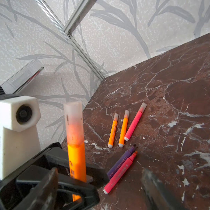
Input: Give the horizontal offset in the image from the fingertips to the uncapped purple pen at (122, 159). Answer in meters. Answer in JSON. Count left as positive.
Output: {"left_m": -0.066}
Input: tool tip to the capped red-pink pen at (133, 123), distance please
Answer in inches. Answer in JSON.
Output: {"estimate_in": 11.6}
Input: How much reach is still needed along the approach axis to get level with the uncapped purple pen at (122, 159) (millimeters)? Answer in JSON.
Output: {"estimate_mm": 157}
